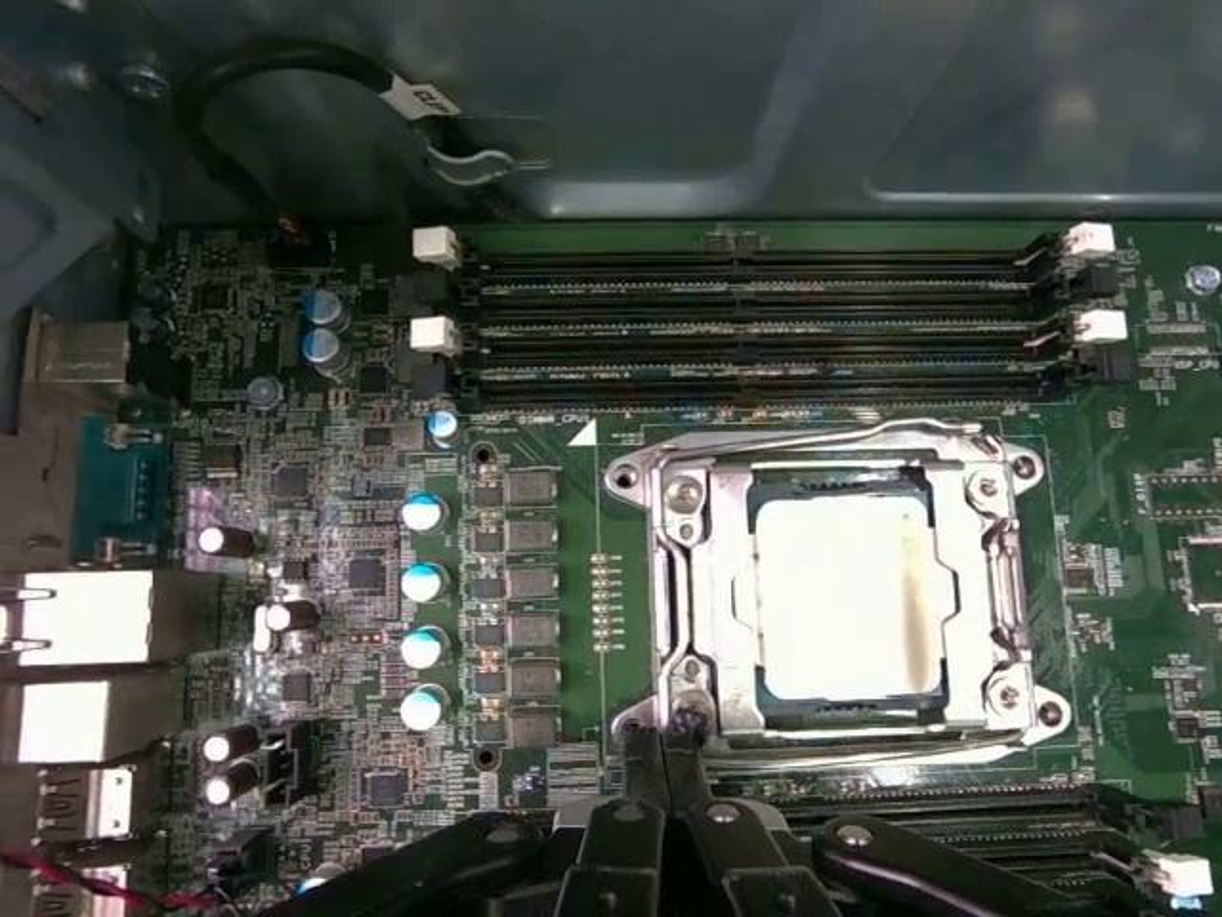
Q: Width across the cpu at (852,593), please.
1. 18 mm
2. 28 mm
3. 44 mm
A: 3.
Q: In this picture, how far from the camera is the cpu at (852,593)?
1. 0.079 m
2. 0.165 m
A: 2.
